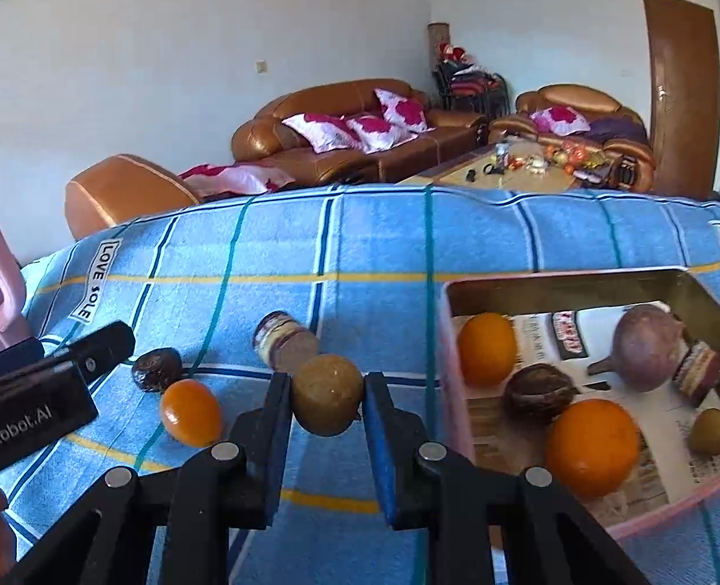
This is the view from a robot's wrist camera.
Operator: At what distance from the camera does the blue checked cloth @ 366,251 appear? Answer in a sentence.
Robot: The blue checked cloth @ 366,251 sits about 25.9 cm away.
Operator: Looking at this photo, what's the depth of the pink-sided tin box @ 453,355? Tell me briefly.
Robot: Maybe 15.0 cm.
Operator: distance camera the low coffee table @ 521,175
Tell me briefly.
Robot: Looks like 141.3 cm.
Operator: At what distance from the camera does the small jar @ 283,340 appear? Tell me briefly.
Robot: 19.6 cm from the camera.
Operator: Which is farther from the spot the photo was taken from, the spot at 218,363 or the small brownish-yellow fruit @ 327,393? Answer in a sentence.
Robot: The spot at 218,363 is deeper.
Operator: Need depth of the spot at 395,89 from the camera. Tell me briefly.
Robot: 285.6 cm from the camera.
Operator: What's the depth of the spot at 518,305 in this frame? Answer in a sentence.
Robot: The depth is 20.9 cm.
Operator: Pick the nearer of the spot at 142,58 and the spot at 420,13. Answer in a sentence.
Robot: That would be the spot at 142,58.
